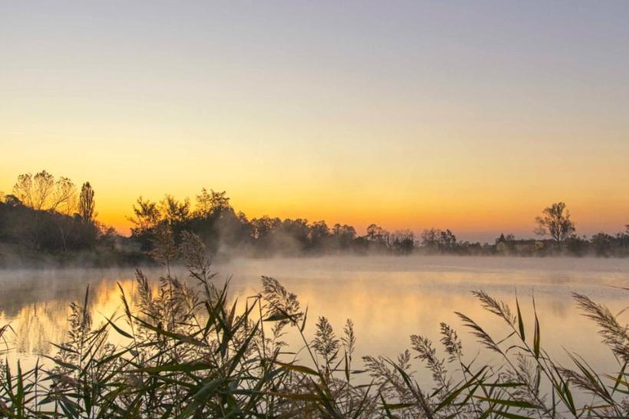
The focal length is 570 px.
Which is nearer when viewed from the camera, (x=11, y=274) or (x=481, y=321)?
(x=481, y=321)

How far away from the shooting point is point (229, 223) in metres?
46.9

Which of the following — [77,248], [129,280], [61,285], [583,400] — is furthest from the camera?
[77,248]

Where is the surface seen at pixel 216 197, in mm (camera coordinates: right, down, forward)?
(-3589, -419, 21619)

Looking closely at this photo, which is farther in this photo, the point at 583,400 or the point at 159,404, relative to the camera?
the point at 583,400

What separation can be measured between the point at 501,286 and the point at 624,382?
20.1m

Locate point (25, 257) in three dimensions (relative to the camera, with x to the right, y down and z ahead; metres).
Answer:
(-17.48, 3.00, 36.22)

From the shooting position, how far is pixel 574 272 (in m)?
32.8

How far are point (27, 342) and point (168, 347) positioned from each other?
6.65 metres

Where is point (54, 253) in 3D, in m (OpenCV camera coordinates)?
(-16.55, 2.90, 37.90)

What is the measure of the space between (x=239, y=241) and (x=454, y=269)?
24.3 meters

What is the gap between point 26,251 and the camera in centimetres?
3660

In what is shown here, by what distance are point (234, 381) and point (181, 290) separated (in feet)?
2.09

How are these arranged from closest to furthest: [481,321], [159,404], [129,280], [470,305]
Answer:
[159,404]
[481,321]
[470,305]
[129,280]

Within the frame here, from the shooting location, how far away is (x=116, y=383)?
2.20 meters

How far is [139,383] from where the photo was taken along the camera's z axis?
6.89 ft

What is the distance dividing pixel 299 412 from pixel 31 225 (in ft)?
142

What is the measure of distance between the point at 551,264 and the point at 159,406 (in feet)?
157

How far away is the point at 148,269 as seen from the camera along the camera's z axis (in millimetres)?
31611

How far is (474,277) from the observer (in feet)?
89.4

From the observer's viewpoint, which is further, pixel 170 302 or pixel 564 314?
pixel 564 314

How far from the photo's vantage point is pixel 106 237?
120 feet

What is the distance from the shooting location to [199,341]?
2.08 m
